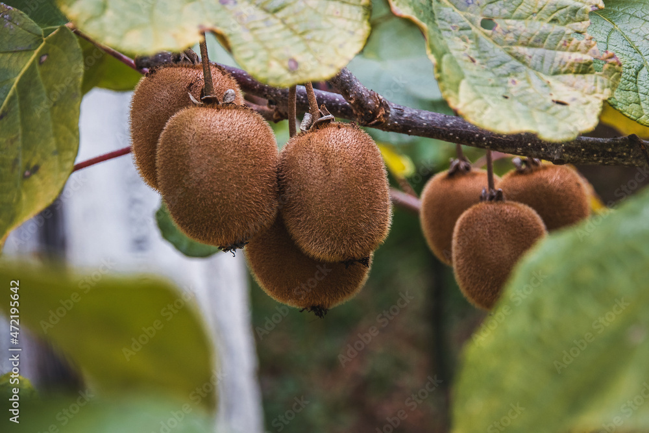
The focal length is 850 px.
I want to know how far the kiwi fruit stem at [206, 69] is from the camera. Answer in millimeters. 391 mm
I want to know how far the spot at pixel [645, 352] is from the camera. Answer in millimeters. 248 mm
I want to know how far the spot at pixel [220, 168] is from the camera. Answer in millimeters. 376 mm
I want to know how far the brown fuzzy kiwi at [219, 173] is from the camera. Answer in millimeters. 375 mm
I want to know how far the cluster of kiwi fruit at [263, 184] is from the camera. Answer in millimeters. 388 mm
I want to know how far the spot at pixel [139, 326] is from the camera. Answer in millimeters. 285 mm
